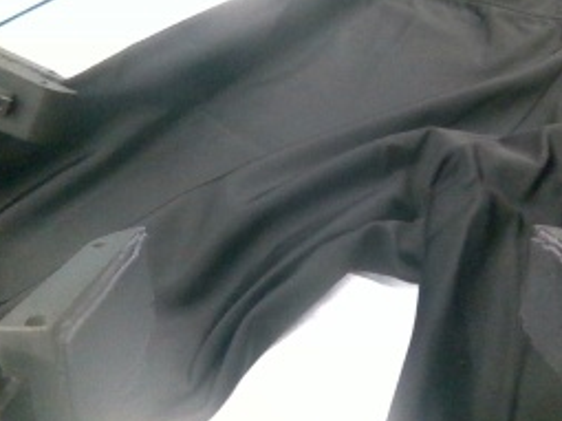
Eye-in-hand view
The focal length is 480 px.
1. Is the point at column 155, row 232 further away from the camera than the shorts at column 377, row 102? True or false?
false
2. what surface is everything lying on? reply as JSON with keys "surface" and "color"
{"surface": "flat surface, likely a tabletop", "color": "white"}
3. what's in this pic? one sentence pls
A wrinkled dark grey garment that looks like shorts or trousers is spread on a bright white surface, with grey gripper fingers at the edges of the view.
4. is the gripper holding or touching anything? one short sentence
The fingers are apart with nothing visibly gripped, though I can't tell if they're touching the dark fabric below.
